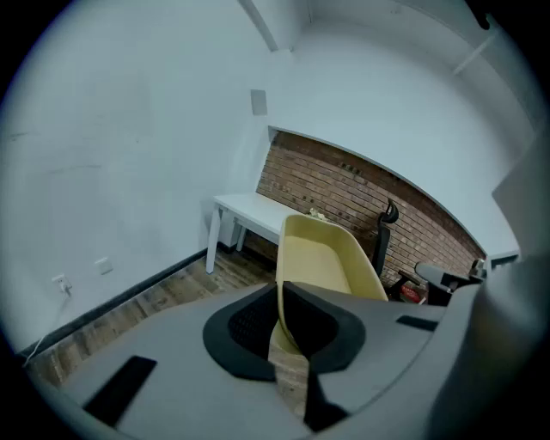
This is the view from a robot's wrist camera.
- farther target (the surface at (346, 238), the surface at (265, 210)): surface at (265, 210)
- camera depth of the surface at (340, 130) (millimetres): 842
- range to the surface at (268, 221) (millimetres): 777
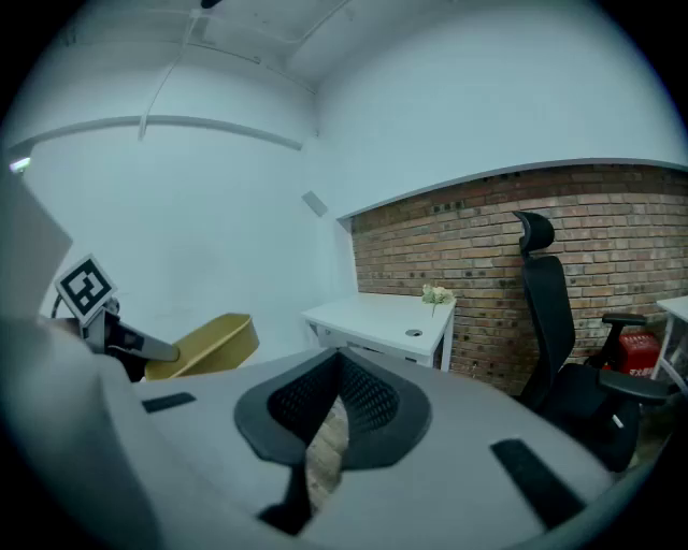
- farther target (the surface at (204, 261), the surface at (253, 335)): surface at (204, 261)
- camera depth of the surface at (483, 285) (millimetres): 754
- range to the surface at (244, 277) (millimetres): 954
